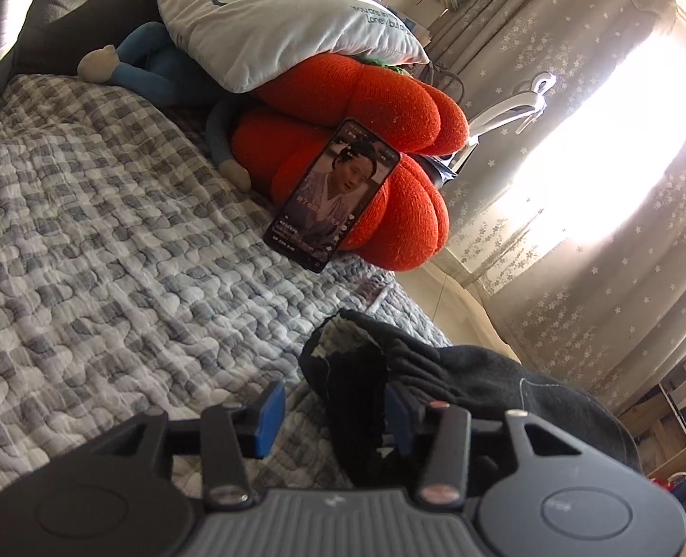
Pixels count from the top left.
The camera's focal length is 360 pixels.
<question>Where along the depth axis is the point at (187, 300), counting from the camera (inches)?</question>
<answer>10.2 in</answer>
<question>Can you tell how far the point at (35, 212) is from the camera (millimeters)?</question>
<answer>210 mm</answer>
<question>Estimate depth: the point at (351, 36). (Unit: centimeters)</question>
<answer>40.7 cm</answer>
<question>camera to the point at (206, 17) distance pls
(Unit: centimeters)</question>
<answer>34.7 cm</answer>
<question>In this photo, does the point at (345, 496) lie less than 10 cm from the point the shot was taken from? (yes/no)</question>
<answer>Yes</answer>
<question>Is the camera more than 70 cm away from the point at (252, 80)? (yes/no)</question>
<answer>No</answer>
